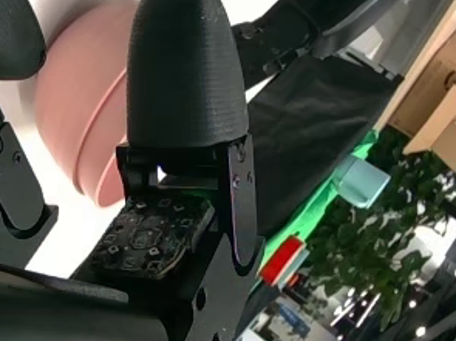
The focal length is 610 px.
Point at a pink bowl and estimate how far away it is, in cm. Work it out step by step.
Pixel: (82, 74)
Opposite edges: (75, 185), (89, 11)
Span in pixels = √((89 - 75)² + (185 - 11)²) = 175 px
Physical span ≈ 9.7 cm
Depth = focal length × physical span / span in pixels = 610 × 9.7 / 175 = 33.8 cm
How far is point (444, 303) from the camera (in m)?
4.91
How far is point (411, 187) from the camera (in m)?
3.40
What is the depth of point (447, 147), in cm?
211.1
